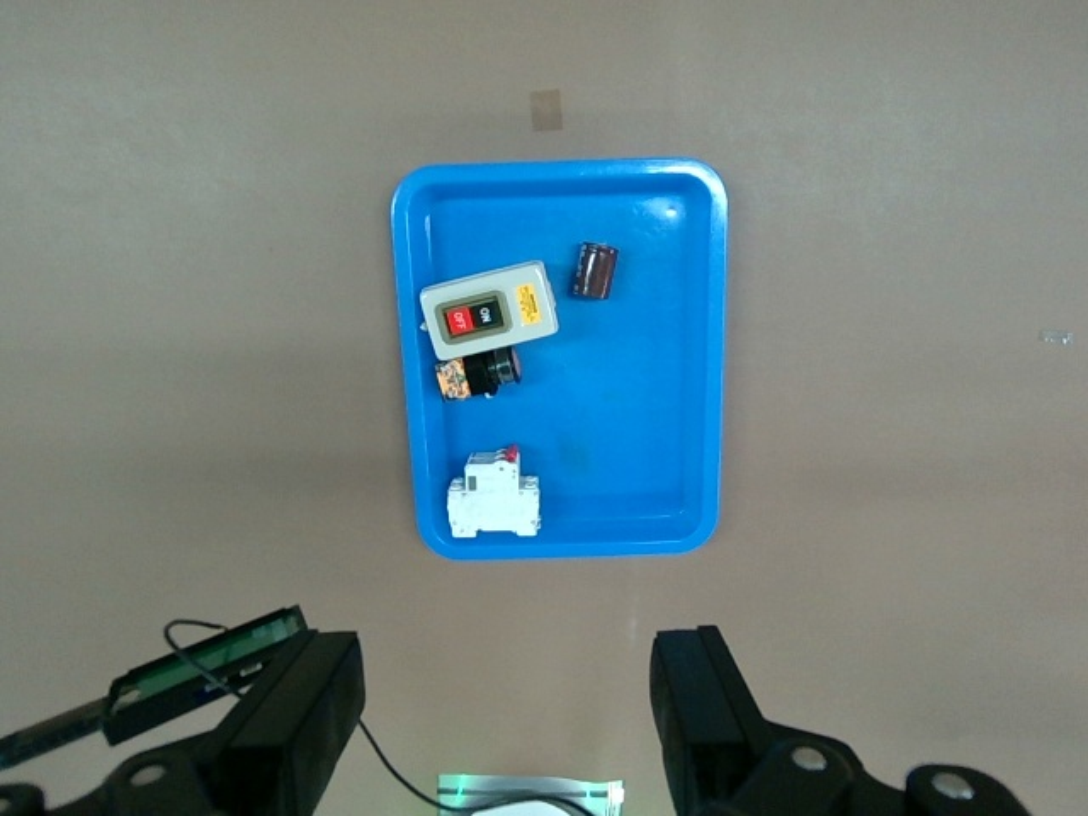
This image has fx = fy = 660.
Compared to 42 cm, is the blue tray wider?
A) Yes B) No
B) No
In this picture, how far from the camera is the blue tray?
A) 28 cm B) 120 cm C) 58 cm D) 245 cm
C) 58 cm
